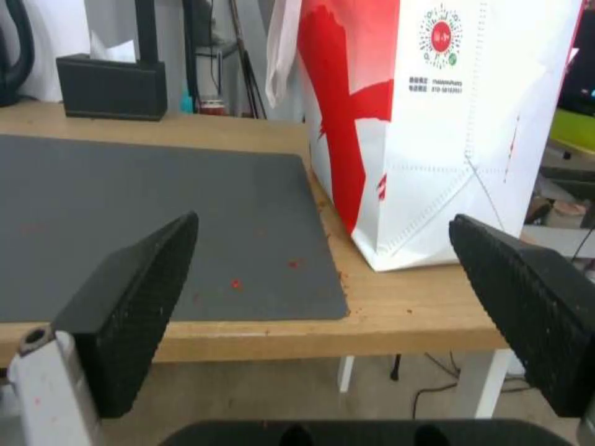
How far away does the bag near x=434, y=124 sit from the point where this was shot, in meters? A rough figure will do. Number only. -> 0.31
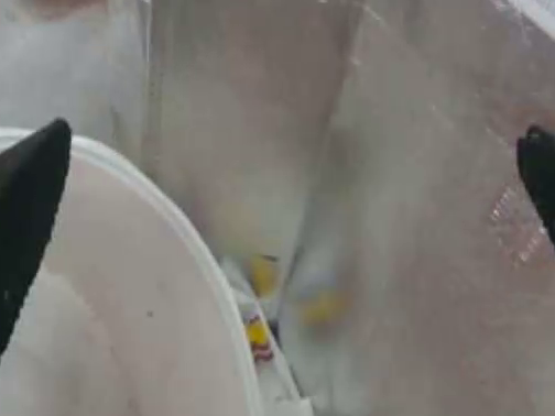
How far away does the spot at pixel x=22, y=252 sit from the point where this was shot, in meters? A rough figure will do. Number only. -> 0.09
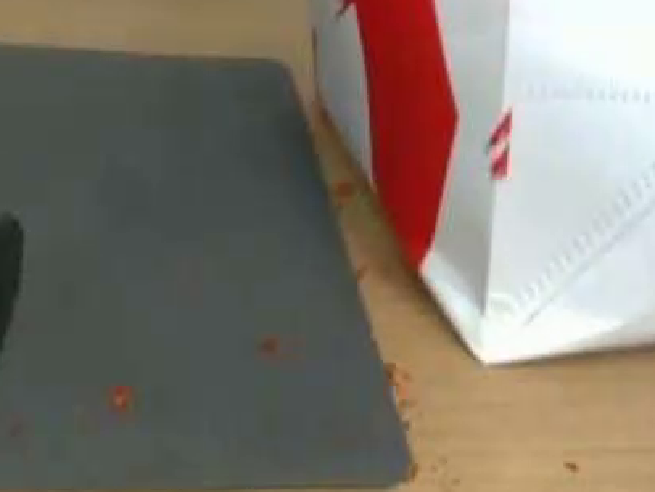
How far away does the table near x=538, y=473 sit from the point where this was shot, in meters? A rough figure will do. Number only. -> 0.30
